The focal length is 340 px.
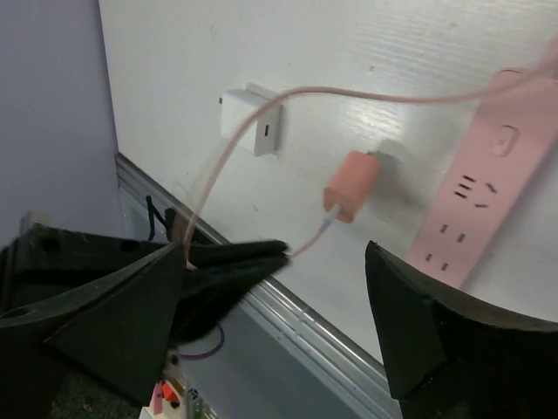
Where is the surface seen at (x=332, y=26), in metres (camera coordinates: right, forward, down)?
(0.038, 0.279, -0.148)

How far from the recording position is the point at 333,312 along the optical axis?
0.40 metres

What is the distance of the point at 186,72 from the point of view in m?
0.44

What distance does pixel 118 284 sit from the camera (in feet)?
0.31

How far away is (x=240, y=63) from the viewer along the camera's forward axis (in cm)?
36.5

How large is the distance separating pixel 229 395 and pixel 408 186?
2.028ft

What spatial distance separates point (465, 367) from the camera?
0.208 feet

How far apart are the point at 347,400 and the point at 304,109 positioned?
0.36 m

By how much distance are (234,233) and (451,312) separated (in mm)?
425

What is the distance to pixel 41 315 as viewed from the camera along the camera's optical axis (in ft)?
0.23

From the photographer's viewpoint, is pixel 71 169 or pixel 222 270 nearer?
pixel 222 270

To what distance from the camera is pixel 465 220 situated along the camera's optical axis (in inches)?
9.08

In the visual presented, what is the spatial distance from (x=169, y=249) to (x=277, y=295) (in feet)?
1.13

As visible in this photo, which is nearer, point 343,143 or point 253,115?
point 343,143

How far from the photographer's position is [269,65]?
0.34m

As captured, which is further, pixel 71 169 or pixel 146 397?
pixel 71 169

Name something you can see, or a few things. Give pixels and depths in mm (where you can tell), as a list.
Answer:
- thin pink cable (305, 91)
- white adapter (253, 129): 342 mm
- pink power strip (475, 209): 224 mm
- pink plug (351, 197): 255 mm

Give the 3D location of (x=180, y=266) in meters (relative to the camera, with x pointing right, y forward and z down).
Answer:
(-0.044, 0.142, 0.024)
